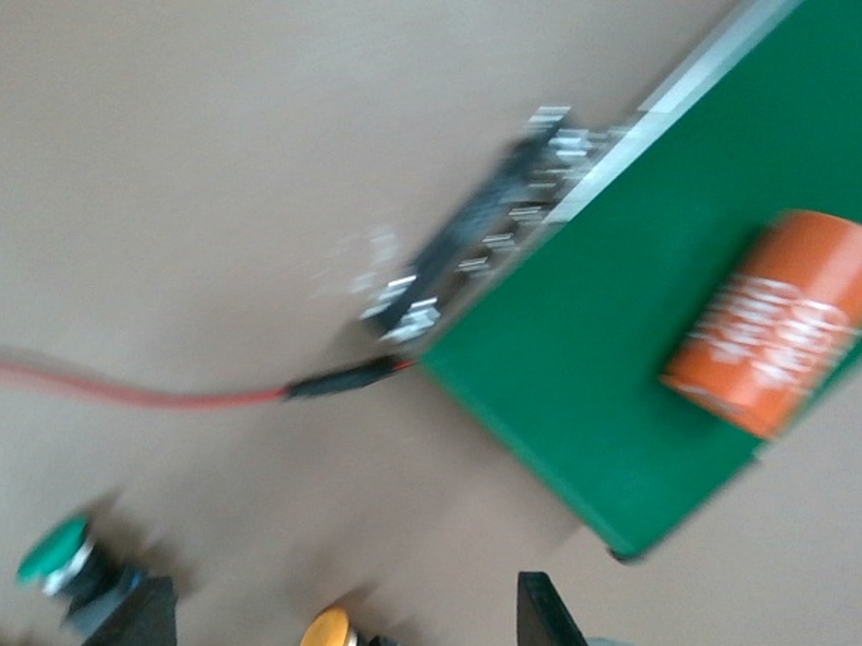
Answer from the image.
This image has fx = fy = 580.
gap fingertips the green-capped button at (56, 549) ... 20.2cm
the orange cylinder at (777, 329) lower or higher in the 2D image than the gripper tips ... higher
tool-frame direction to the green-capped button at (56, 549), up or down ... down
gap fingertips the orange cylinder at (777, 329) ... 18.8cm
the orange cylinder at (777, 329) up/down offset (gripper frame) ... 7.1cm up
